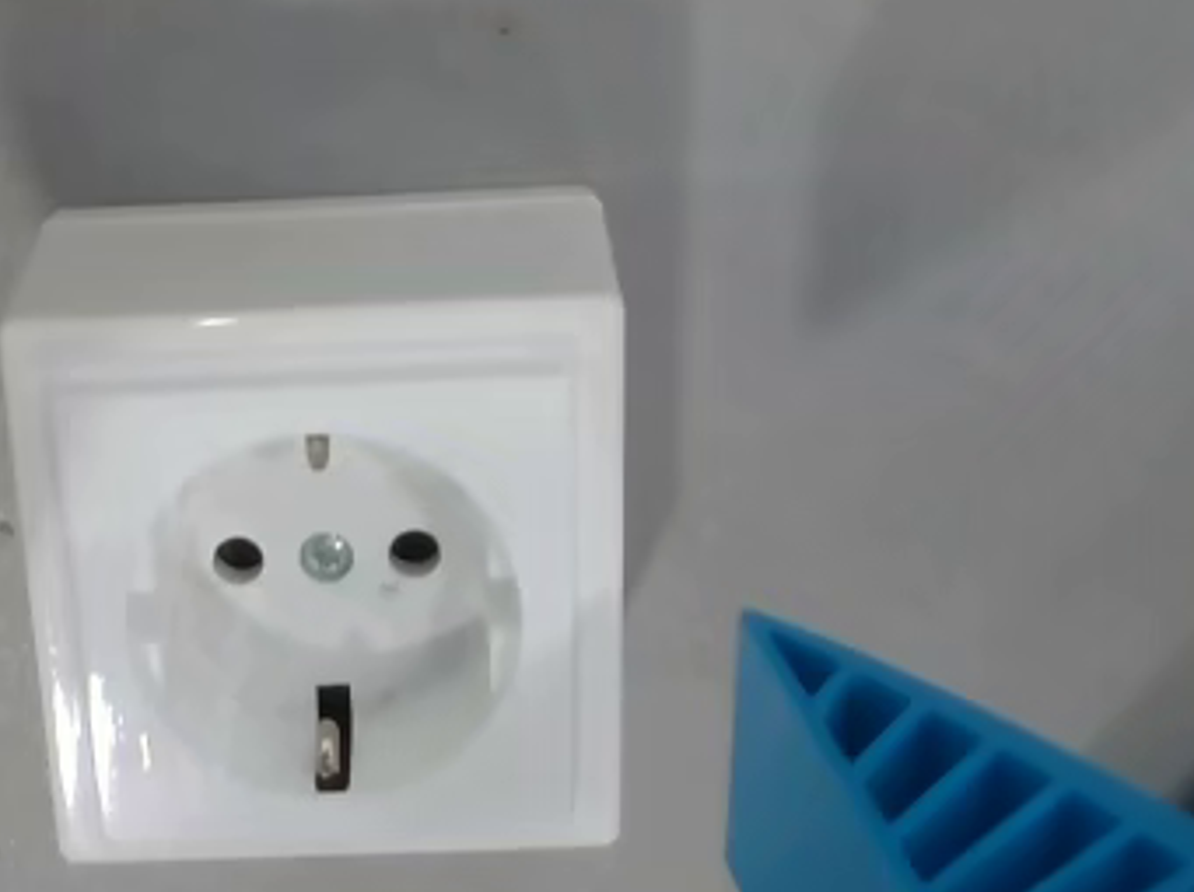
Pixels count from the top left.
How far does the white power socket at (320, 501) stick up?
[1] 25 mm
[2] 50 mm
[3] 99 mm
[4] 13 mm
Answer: [2] 50 mm
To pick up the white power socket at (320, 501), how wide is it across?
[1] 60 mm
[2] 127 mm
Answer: [1] 60 mm
